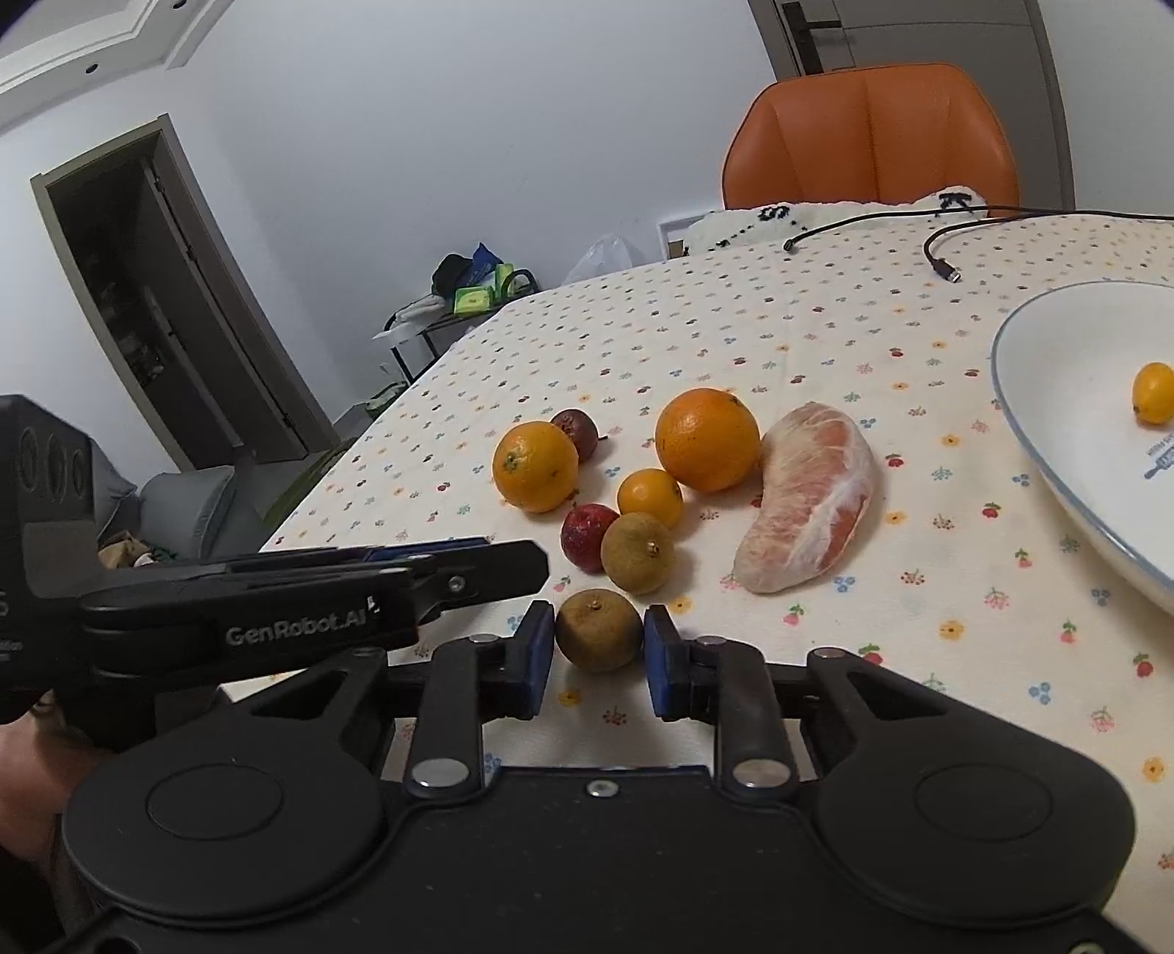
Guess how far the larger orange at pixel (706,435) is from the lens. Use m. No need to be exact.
0.20 m.

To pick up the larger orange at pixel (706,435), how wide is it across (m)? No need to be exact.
0.04 m.

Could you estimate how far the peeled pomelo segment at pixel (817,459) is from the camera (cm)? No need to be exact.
18 cm.

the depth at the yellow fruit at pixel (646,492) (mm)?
200 mm.

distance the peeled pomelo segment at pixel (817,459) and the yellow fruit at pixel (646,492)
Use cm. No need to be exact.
6 cm.

